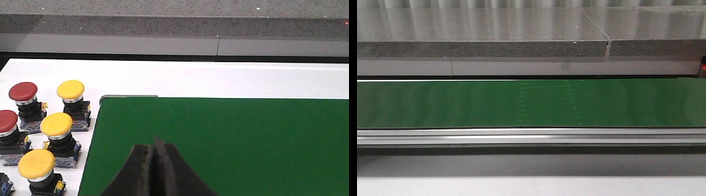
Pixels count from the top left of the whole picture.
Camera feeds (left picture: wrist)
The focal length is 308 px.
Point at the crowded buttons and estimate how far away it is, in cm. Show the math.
Location: (56, 125)
Opposite edges: (41, 125), (72, 125)
Apparent size = 72 - 41 = 31 px
Physical size ≈ 3.7 cm
Depth = focal length * physical size / apparent size = 308 * 3.7 / 31 = 36.8 cm
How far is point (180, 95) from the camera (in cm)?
52.9
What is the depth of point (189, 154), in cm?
34.6
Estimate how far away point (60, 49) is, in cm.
61.8
